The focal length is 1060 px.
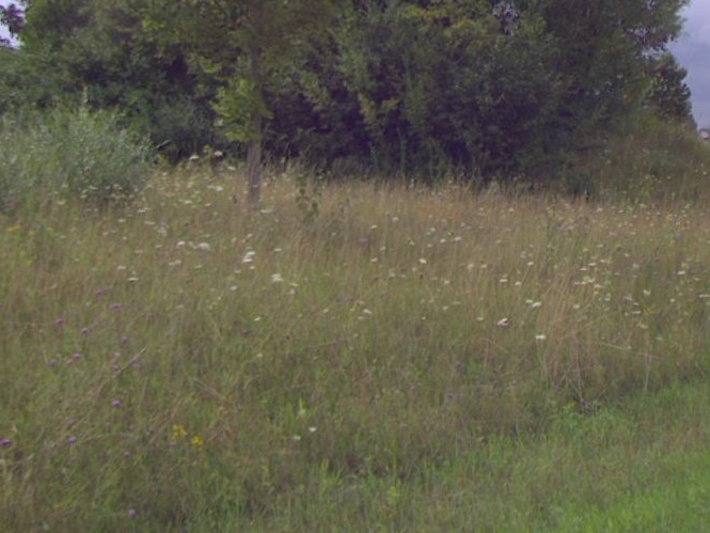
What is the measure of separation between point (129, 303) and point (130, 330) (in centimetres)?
41

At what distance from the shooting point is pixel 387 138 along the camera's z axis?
74.7 feet

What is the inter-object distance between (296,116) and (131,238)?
1366cm

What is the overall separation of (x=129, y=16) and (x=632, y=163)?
13929 mm

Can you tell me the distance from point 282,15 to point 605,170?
1035cm

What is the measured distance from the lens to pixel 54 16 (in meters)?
31.6

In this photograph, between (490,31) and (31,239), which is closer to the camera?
(31,239)

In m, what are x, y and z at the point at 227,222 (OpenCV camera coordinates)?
(-1.42, -0.48, 12.07)

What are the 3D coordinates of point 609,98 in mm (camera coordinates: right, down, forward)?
(5865, -3718, 23925)

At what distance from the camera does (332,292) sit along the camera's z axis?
8.68 meters

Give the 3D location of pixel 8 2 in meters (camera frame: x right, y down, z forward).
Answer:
(-14.39, -10.59, 43.94)

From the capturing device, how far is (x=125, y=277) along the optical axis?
8.60 meters

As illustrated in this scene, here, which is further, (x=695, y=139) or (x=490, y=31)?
(x=695, y=139)

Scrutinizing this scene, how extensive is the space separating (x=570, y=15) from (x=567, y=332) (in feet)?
59.0

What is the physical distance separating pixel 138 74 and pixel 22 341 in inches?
836

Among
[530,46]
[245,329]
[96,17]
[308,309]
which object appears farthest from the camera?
[96,17]

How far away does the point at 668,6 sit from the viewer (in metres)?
23.5

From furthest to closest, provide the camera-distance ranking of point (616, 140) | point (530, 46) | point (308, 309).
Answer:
point (616, 140) → point (530, 46) → point (308, 309)

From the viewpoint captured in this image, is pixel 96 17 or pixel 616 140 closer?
pixel 616 140

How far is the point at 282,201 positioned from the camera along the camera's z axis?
41.1 ft

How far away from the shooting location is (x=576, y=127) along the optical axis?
23.6 metres

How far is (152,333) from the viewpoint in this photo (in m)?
6.73

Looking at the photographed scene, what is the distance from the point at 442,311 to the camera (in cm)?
814
